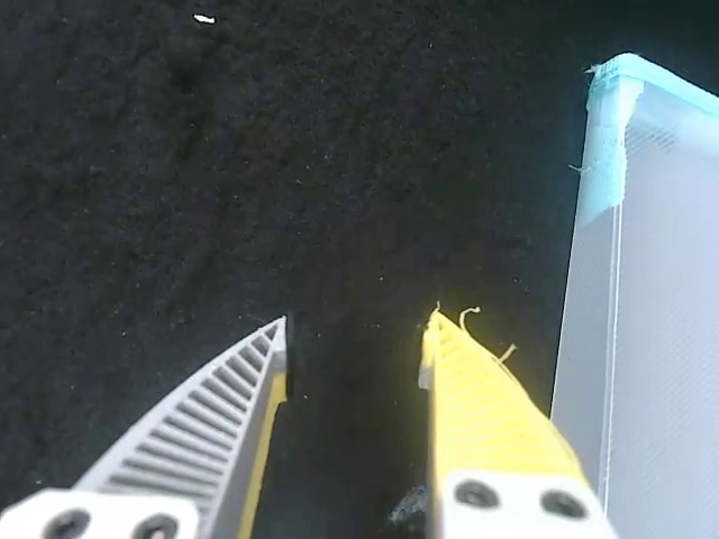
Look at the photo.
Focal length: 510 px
**Question:** Camera-to-spot at (519, 168) range? In cm, please. Digits only.
**Answer:** 21

**Question:** Distance from camera to the spot at (681, 355): does it exceed 11 cm?
**Answer:** Yes

**Question:** depth from camera for the spot at (617, 354)
In cm, please. Digits only.
**Answer:** 19

**Question:** how far between the spot at (42, 454) and the spot at (540, 429)
In cm, please. Digits only.
**Answer:** 14

**Question:** At what distance from the camera does the spot at (37, 201) appear? In cm, please. Digits only.
**Answer:** 17

**Question:** Which one's further back, the spot at (540, 429) or the spot at (26, 394)?
**Answer:** spot at (26, 394)

**Question:** Along the viewing direction, how far away is the spot at (42, 454)? In cm, please. Digits only.
**Answer:** 15

